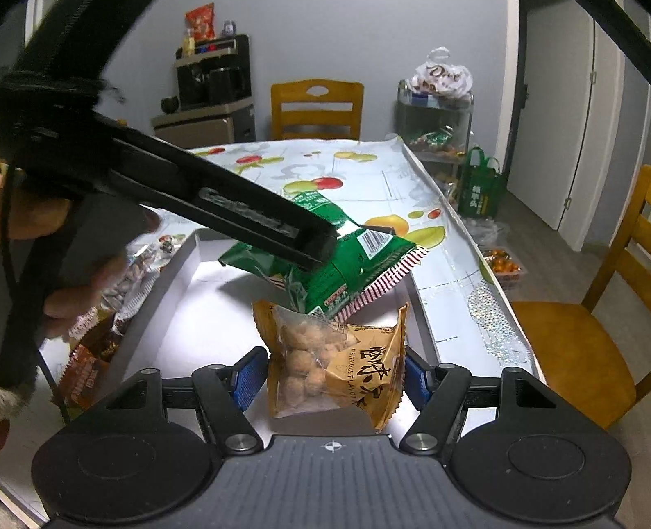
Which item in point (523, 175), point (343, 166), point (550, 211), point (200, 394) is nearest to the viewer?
point (200, 394)

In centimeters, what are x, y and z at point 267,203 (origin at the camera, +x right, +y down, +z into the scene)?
(-1.9, -2.0, 9.7)

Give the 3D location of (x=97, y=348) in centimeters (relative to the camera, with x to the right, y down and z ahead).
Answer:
(-17.7, 6.2, 18.2)

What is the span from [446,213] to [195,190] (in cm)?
29.7

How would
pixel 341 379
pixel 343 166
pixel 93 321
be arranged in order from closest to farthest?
pixel 341 379 < pixel 93 321 < pixel 343 166

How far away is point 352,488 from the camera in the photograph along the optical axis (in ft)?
0.132

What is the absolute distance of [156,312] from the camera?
20.7 centimetres

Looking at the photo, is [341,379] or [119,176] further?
[341,379]

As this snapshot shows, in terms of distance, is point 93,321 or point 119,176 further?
point 93,321

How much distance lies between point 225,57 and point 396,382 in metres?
1.579

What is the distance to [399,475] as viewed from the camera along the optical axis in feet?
0.140

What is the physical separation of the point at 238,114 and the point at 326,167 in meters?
0.945

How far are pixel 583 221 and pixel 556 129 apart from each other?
756mm

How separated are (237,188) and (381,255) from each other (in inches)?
5.14

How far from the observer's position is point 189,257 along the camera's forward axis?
266 mm

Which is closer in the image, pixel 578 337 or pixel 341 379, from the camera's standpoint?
pixel 341 379

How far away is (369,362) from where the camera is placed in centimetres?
12.2

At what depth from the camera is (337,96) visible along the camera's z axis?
1.237 meters

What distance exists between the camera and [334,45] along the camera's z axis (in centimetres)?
120.6

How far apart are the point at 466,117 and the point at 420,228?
3.987 feet

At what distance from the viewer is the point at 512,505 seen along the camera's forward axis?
29 millimetres

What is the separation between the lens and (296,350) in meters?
0.125

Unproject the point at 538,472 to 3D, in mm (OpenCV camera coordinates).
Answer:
(37, 36, 34)
